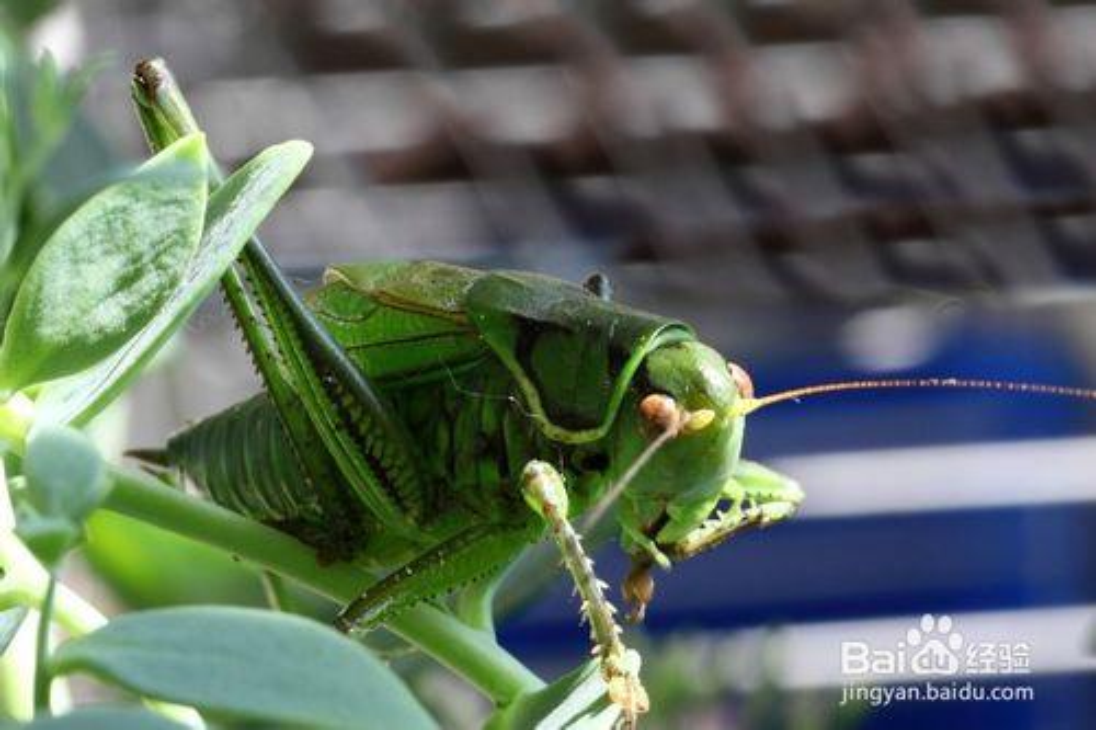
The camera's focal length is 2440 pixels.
what is distance of the green leaf located at [193, 288] to the camera

14.3 cm

